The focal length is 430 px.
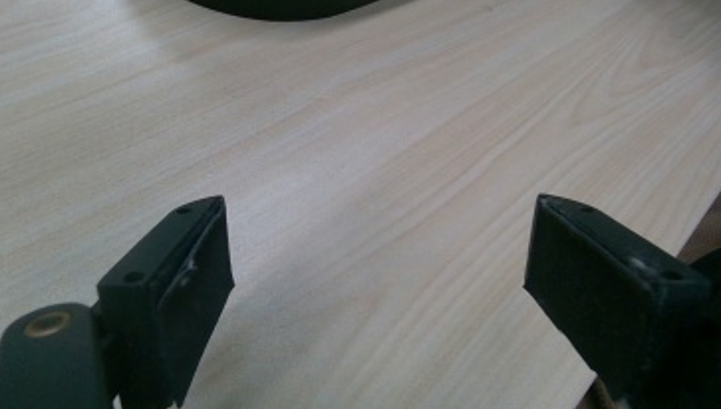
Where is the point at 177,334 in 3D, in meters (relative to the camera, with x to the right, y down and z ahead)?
(-0.031, 0.022, 0.071)

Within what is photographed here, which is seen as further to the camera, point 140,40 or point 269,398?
point 140,40

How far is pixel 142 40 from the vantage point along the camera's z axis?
167 mm

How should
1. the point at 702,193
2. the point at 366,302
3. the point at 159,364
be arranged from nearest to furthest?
the point at 159,364 → the point at 366,302 → the point at 702,193

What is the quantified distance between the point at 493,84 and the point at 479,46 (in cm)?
2.5

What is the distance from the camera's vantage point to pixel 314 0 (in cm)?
19.0

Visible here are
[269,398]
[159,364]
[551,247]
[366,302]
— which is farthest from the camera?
[366,302]

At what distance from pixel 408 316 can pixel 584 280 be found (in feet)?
0.245

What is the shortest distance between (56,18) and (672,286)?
0.208 m

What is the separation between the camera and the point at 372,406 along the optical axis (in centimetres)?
13.2

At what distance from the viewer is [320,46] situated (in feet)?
0.635

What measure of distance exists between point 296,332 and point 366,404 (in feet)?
0.098

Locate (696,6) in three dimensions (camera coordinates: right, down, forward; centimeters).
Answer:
(23.6, -14.0, 31.2)

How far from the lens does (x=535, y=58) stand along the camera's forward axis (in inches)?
9.18

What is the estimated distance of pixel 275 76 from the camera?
0.585 feet

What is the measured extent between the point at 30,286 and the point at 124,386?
79 mm

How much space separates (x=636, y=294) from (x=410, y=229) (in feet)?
0.320

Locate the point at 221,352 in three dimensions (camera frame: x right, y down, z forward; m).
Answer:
(-0.041, 0.044, 0.126)

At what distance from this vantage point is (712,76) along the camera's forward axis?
27.4cm

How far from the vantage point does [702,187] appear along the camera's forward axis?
0.728 ft

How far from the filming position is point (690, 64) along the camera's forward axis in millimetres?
274

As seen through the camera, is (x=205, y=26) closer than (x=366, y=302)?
No

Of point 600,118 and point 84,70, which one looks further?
point 600,118
